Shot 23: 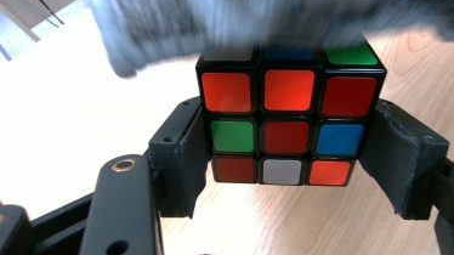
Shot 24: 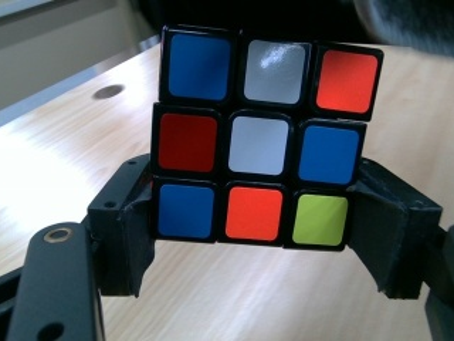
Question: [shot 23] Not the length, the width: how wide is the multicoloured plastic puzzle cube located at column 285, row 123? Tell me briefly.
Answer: The multicoloured plastic puzzle cube located at column 285, row 123: about 0.055 m.

